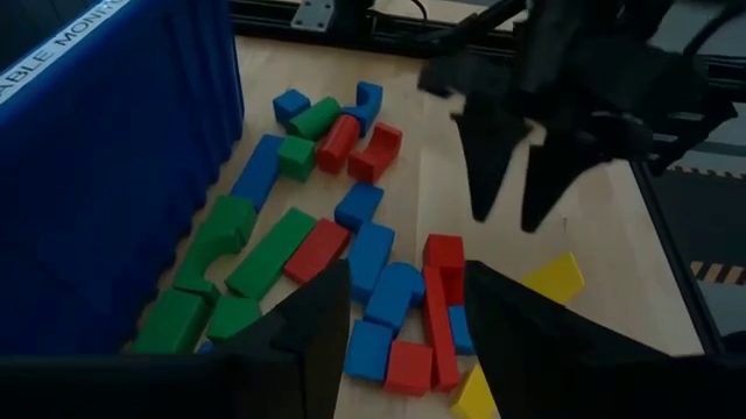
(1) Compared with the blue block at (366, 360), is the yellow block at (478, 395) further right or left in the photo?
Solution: Right
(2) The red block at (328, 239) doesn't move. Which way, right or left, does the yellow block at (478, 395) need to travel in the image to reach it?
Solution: Left
